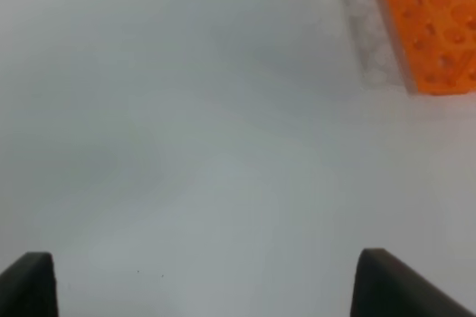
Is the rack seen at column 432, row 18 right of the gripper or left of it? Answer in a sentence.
To line up with the rack seen at column 432, row 18, the gripper must shift right.
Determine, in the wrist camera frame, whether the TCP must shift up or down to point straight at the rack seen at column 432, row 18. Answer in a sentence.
To line up on the rack seen at column 432, row 18, the camera view shows the gripper should go up.
